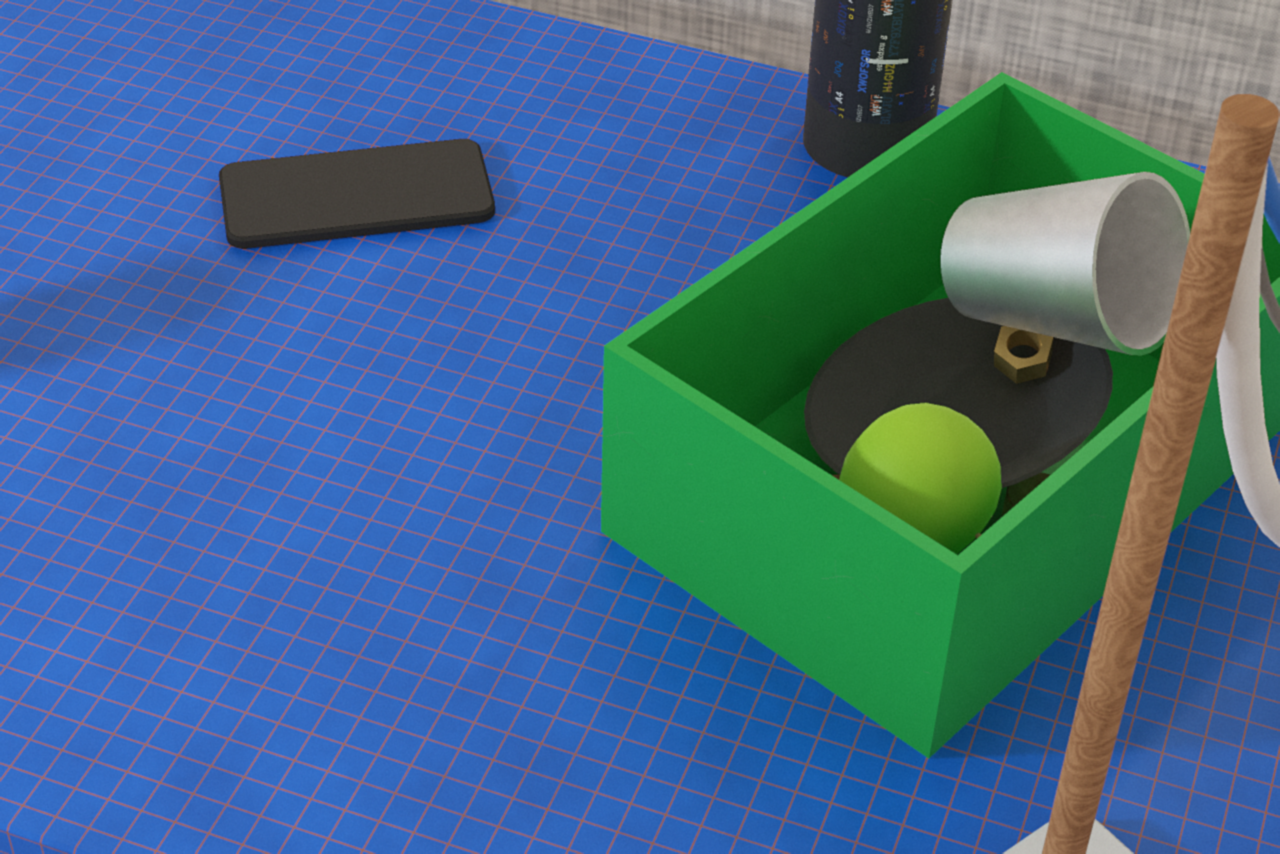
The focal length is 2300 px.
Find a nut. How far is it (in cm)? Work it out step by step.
Position in the image: (1021, 365)
Edges: (995, 351), (1048, 363)
Apparent size = sqrt((1048 - 995)**2 + (363 - 351)**2) = 54 px
True size ~ 2.6 cm
Distance from the camera = focal length * true size / apparent size = 2300 * 2.6 / 54 = 110.7 cm
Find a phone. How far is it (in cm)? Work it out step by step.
Position in the image: (355, 193)
Edges: (223, 207), (488, 178)
Apparent size = sqrt((488 - 223)**2 + (207 - 178)**2) = 267 px
True size ~ 14.9 cm
Distance from the camera = focal length * true size / apparent size = 2300 * 14.9 / 267 = 128.4 cm
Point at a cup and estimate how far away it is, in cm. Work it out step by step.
Position in the image: (1053, 260)
Edges: (1044, 334), (1079, 182)
Apparent size = sqrt((1079 - 1044)**2 + (334 - 182)**2) = 156 px
True size ~ 7.3 cm
Distance from the camera = focal length * true size / apparent size = 2300 * 7.3 / 156 = 107.6 cm
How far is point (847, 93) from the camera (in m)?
1.284
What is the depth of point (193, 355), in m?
1.197
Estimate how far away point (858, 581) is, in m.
0.985
